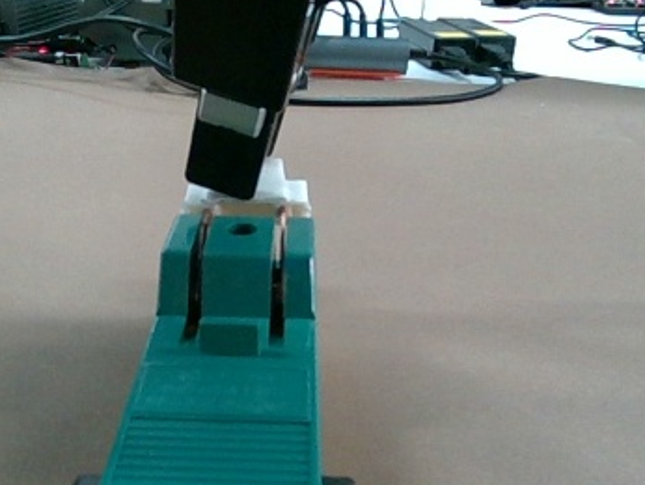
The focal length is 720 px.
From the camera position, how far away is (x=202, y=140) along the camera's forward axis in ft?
0.594

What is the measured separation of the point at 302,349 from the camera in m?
0.178

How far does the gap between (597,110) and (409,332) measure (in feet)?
1.219

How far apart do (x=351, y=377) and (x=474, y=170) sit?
8.63 inches

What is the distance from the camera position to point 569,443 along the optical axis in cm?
20.0

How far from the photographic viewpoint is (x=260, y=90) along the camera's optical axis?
16.3 centimetres

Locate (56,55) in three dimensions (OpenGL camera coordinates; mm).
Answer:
(-237, 167, -637)

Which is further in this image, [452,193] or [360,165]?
[360,165]

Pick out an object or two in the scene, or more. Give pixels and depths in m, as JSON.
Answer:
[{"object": "load switch", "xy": [211, 439], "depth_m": 0.147}]

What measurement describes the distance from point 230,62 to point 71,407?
4.30 inches

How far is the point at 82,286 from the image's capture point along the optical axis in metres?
0.267

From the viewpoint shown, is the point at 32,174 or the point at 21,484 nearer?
the point at 21,484

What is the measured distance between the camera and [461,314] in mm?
263

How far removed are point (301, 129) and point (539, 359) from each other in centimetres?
27.4

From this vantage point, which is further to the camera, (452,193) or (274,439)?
(452,193)

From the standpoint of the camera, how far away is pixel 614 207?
368 mm

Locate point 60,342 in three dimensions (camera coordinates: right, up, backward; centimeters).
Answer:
(-8.6, -3.3, -23.1)

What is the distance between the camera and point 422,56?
699 millimetres
